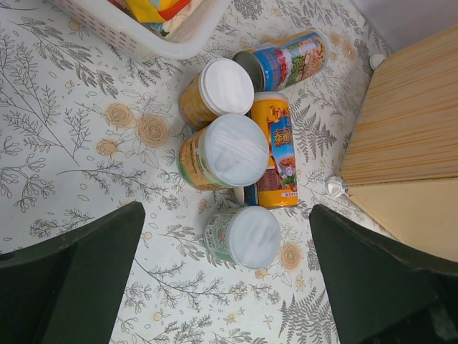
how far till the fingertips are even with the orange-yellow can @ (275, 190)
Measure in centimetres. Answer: 11.8 cm.
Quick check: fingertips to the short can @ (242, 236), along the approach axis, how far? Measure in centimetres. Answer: 5.6 cm.
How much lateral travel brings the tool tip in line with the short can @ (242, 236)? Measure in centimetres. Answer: Right 1.6 cm.
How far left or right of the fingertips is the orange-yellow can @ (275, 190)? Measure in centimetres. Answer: Right 5.8 cm.
